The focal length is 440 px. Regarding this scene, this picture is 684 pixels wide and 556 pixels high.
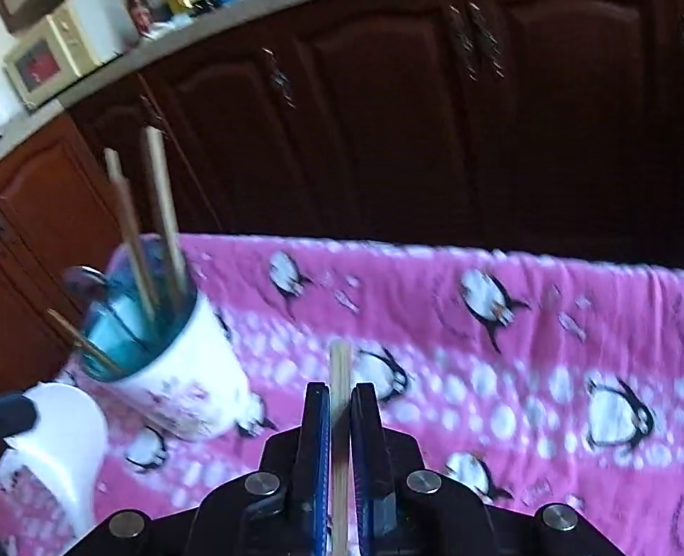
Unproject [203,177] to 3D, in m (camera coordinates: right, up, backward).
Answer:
(-0.387, 0.284, -1.163)

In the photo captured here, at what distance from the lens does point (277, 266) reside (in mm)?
424

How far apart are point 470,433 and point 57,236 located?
4.280 feet

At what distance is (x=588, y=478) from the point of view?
0.23 metres

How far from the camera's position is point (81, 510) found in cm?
17.8

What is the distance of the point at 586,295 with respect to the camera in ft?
0.92

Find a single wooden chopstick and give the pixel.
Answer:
(340, 464)

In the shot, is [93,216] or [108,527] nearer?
[108,527]

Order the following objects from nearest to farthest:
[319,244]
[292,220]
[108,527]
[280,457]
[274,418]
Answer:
[108,527]
[280,457]
[274,418]
[319,244]
[292,220]

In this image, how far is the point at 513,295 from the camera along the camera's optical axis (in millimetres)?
309

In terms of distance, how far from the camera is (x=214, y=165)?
3.670 ft

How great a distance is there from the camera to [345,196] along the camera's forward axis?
3.485 feet

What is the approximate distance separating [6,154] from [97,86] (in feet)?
1.10

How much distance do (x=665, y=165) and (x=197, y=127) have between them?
1.10m

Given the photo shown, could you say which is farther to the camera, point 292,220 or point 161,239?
point 292,220

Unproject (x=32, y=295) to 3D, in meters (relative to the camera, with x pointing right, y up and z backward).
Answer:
(-0.915, -0.048, -1.058)

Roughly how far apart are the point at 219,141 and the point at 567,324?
0.98 m

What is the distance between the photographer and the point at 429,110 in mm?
828
